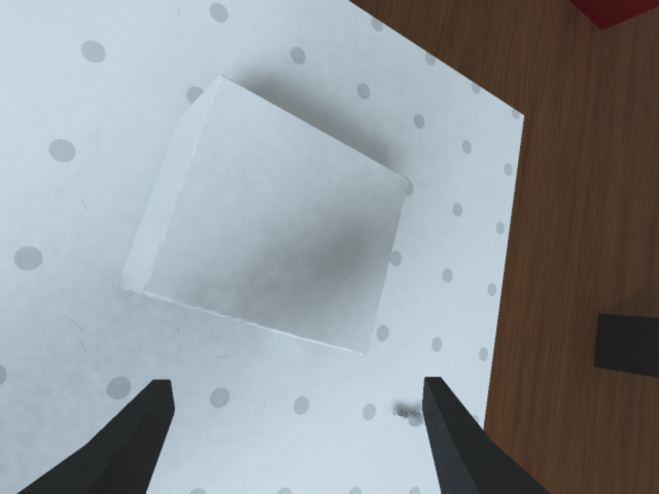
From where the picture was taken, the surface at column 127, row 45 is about 0.267 metres away.
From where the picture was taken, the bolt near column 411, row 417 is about 0.357 metres away.
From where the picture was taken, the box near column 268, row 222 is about 0.227 metres away.
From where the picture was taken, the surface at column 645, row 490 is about 2.118 metres away.
